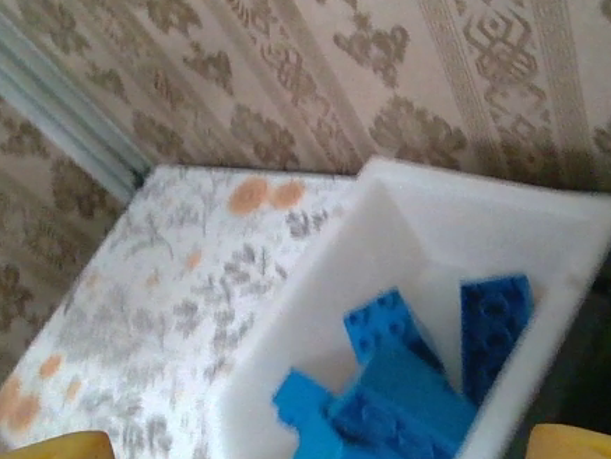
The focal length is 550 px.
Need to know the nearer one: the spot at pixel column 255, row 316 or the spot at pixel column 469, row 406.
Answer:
the spot at pixel column 469, row 406
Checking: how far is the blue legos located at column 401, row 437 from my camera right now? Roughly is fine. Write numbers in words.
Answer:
two hundred two millimetres
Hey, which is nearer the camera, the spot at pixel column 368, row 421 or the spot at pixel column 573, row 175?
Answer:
the spot at pixel column 368, row 421
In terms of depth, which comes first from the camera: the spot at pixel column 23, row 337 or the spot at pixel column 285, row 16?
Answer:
the spot at pixel column 285, row 16
